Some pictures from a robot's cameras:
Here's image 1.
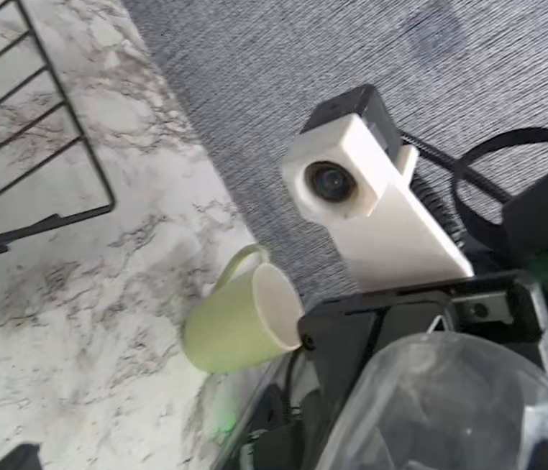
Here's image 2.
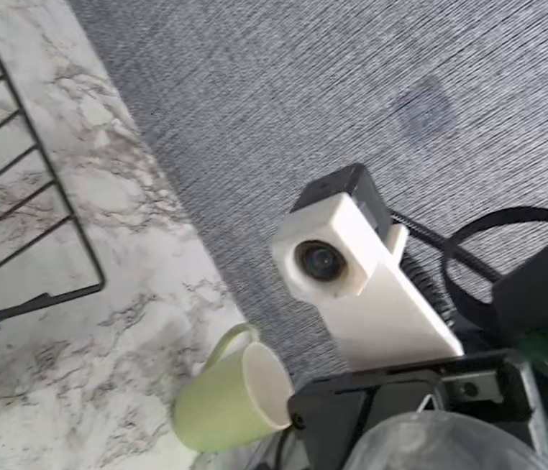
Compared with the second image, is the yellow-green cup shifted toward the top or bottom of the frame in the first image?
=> top
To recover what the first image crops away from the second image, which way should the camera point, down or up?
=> up
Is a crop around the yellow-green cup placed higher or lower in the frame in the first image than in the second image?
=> higher
